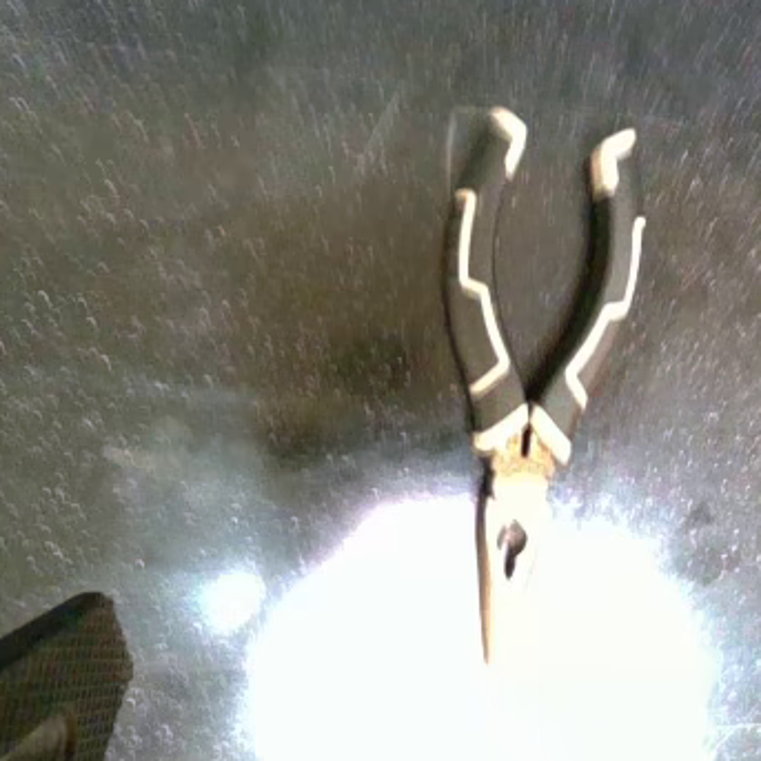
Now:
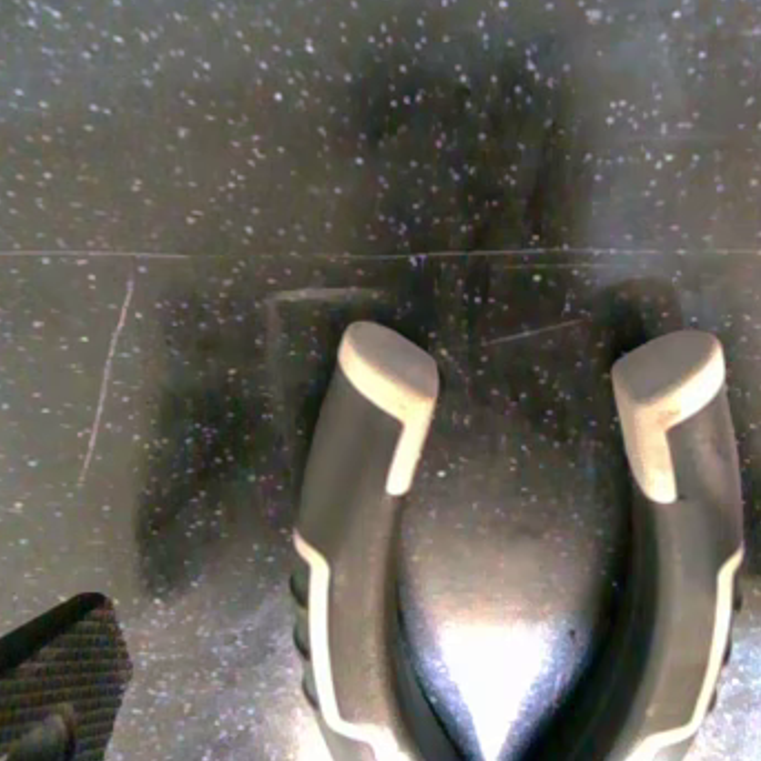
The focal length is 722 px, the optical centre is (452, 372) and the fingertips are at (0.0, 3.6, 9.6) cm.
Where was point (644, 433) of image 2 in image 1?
[604, 155]
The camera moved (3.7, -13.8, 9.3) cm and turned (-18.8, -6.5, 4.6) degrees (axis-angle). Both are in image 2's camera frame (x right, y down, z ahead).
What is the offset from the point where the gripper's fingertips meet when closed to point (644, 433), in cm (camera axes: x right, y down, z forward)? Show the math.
Same point in image 1: (604, 155)
Lens distortion: small
Corrected for the turn = (604, 155) rotated by (18.8, 6.5, -4.6) degrees = (697, -176)
Parallax in y = -176 - 433 = -609 px
Pixels from centre = -176 - 372 = -548 px
Depth = (focal length * move down - pixels from centre * move ahead) / parallax = (722 * (-13.8) - (-548) * 9.3) / (-609) = (-9963.6 - (-5096.4)) / (-609) = -4867.2 / (-609) = 8.0 cm
Right of the camera = (x - centre x) * depth / focal length = (644 - 452) * 8.0 / 722 = 2.1 cm
Down from the camera = (y - centre y) * depth / focal length = (433 - 372) * 8.0 / 722 = 0.7 cm
From the fingertips = (right, down, depth) - fingertips = (2.1, 0.7, 8.0) - (0.0, 3.6, 9.6) = (2.1, -2.9, -1.6) cm
Between the fingers? no
